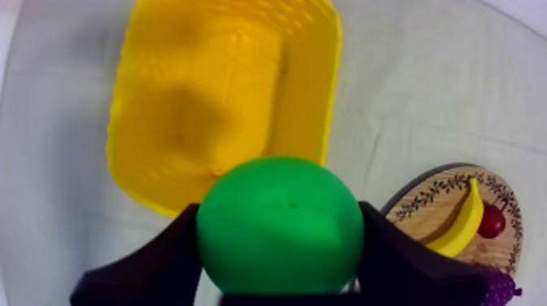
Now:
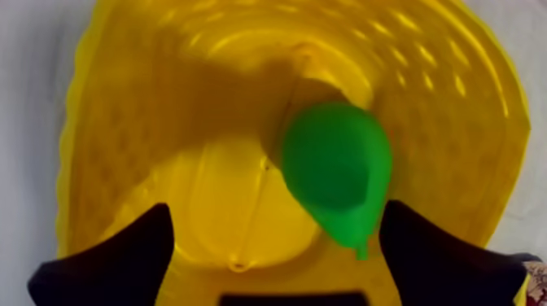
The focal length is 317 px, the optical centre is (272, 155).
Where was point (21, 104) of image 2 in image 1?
[81, 86]
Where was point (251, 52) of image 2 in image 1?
[209, 36]
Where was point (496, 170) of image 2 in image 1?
[331, 45]
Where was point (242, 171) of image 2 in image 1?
[212, 102]
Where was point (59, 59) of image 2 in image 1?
[106, 57]
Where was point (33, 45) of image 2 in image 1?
[89, 52]
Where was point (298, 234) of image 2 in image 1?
[254, 142]
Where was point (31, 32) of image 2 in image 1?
[87, 45]
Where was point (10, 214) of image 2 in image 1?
[66, 162]
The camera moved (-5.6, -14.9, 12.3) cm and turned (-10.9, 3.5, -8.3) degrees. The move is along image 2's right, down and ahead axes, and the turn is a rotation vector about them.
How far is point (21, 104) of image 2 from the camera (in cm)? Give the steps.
Same point in image 1: (81, 86)
Lens distortion: too large to triangulate
Depth ≈ 18.2 cm
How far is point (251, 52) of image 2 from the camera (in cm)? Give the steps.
Same point in image 1: (209, 36)
Lens distortion: too large to triangulate
Depth ≈ 18.3 cm
